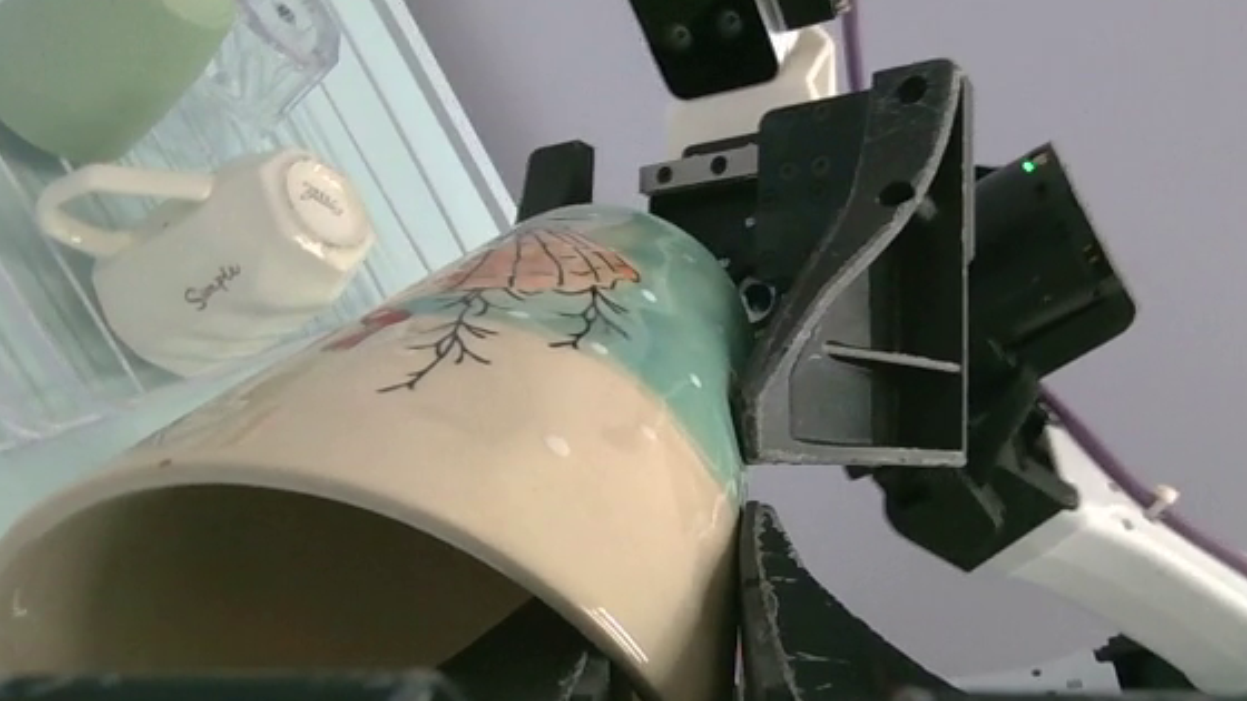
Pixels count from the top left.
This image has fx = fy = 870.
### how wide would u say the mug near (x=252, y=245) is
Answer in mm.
129 mm

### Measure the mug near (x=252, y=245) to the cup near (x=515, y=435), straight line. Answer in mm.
345 mm

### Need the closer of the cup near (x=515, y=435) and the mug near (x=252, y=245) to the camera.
the cup

